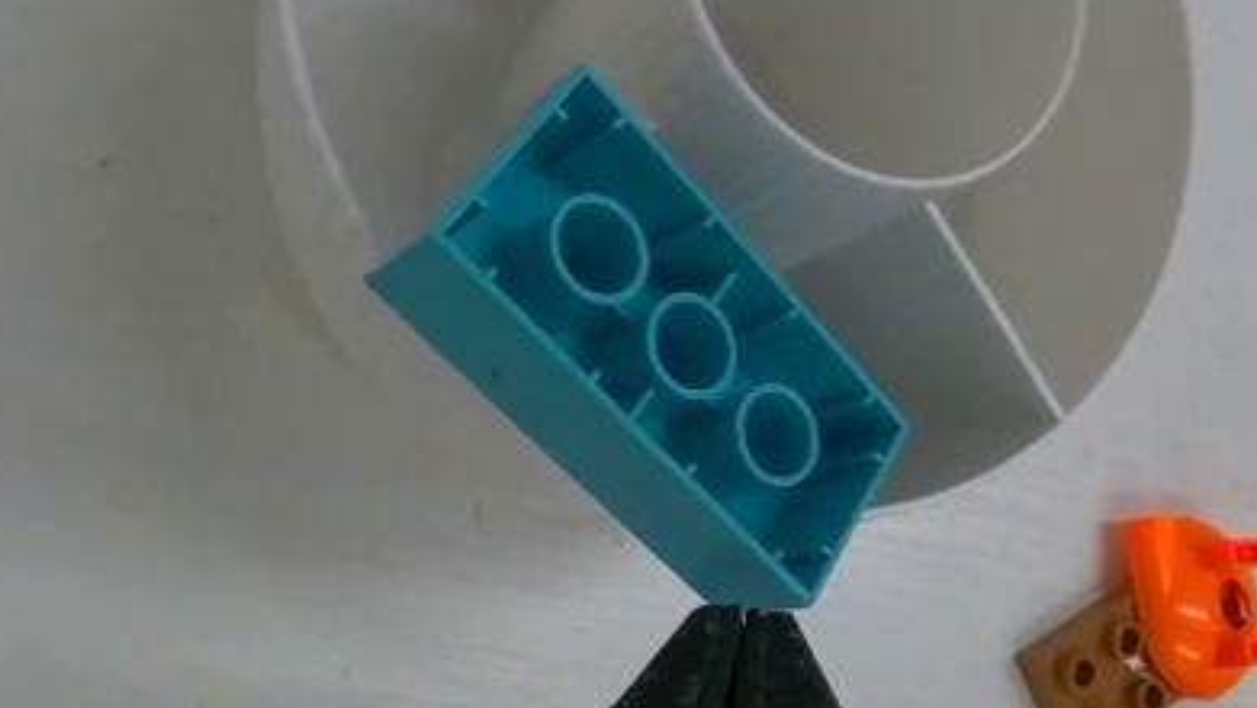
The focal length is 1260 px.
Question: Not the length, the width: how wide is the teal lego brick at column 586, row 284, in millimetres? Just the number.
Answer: 36

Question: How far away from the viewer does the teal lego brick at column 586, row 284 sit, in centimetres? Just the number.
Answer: 15.3

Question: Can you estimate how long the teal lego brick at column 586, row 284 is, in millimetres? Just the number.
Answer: 61

